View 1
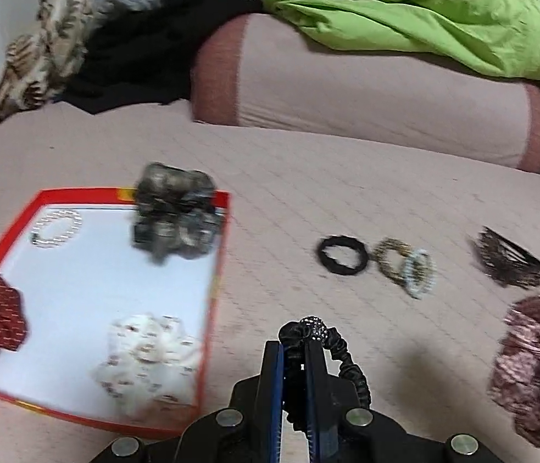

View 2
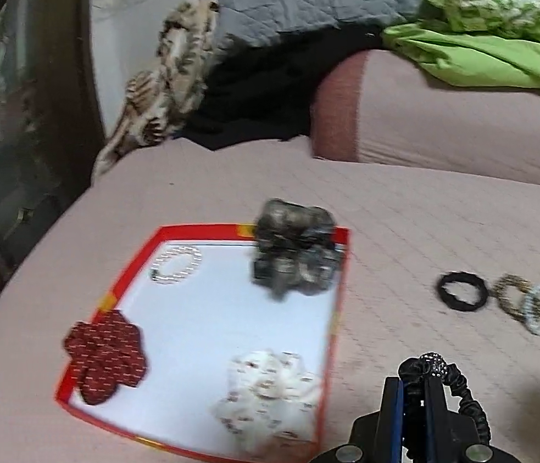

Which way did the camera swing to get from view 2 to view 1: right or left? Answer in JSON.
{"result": "right"}
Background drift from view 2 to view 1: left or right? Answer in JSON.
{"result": "left"}
